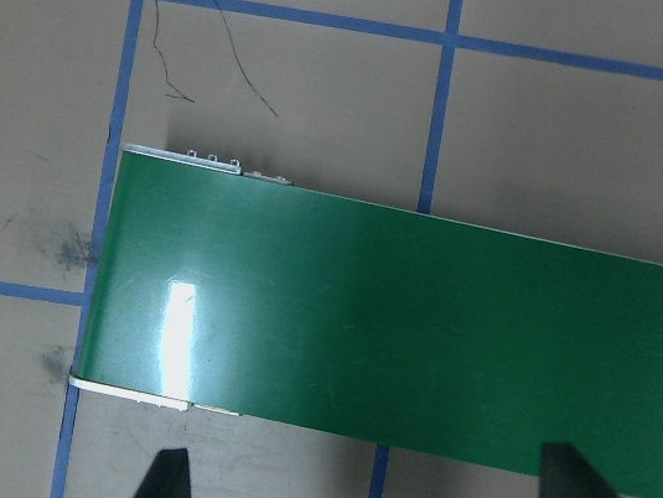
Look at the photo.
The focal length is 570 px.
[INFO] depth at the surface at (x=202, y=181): 37.0 cm.
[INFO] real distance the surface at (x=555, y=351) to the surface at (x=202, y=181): 25.4 cm.
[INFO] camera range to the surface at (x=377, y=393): 36.9 cm.
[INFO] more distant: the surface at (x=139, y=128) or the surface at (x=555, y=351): The surface at (x=139, y=128).
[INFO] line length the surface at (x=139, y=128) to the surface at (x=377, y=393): 26.6 cm.
